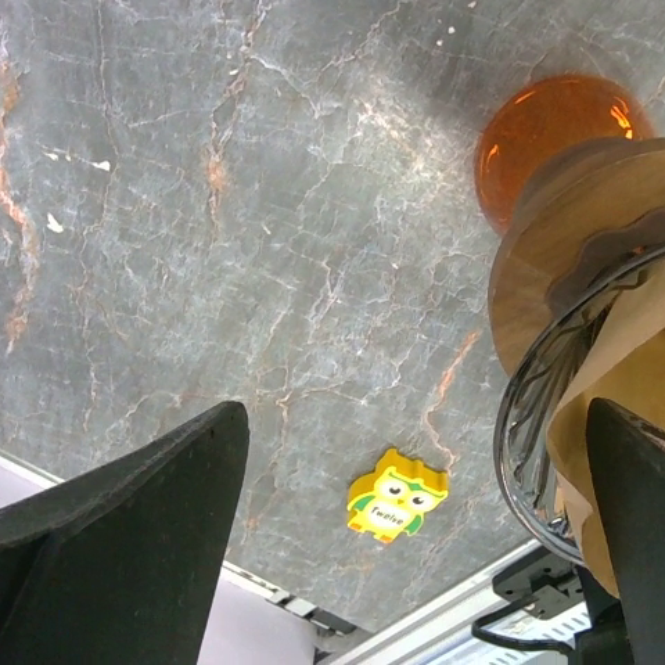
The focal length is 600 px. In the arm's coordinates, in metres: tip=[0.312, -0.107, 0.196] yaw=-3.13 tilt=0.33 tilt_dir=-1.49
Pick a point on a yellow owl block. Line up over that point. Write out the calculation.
Yellow owl block: at (402, 491)
Going straight down, the gripper lands at: (425, 181)
Error right in the picture ~ -0.016 m
Error up in the picture ~ -0.211 m
Picture right, in the arm's axes = (cos(yaw), sin(yaw)) = (cos(-3.13), sin(-3.13)) = (-1.000, -0.012)
Picture up, in the arm's axes = (-sin(yaw), cos(yaw)) = (0.012, -1.000)
Move = error right * picture right + error up * picture up = -0.016 * (-1.000, -0.012) + (-0.211) * (0.012, -1.000) = (0.013, 0.211) m
Target = tip + move = (0.312, -0.107) + (0.013, 0.211) = (0.325, 0.104) m
Length of the move = sqrt(0.013**2 + 0.211**2) = 0.211 m
Already lined up (within 0.02 m)? 0.211 >= 0.02, so no
